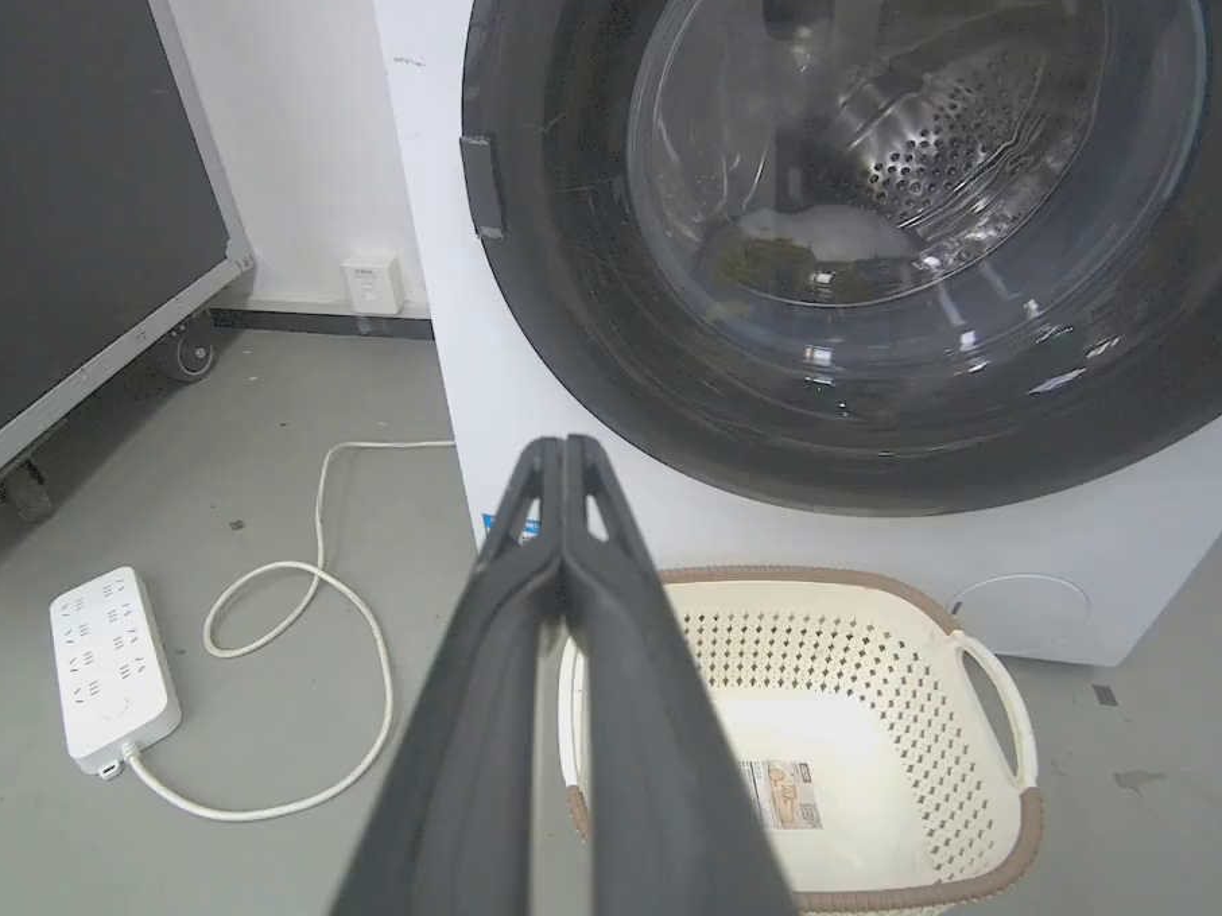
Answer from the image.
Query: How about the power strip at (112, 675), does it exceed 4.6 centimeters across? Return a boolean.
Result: true
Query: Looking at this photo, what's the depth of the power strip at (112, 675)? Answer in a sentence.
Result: I'd estimate 65.4 centimeters.
